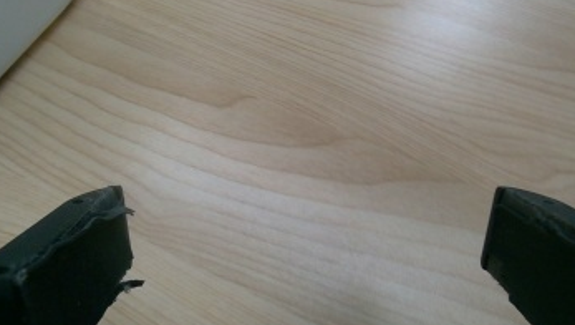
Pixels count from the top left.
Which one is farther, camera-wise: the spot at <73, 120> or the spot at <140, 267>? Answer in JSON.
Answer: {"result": "spot at <73, 120>"}
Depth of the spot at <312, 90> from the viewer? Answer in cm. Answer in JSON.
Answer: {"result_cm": 18.5}
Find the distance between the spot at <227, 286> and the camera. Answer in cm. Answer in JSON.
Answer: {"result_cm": 14.2}
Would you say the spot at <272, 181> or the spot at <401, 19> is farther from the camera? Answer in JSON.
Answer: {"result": "spot at <401, 19>"}
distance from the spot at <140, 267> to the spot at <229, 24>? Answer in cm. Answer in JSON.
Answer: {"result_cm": 13.6}
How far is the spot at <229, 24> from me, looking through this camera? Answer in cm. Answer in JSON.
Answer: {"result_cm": 20.2}
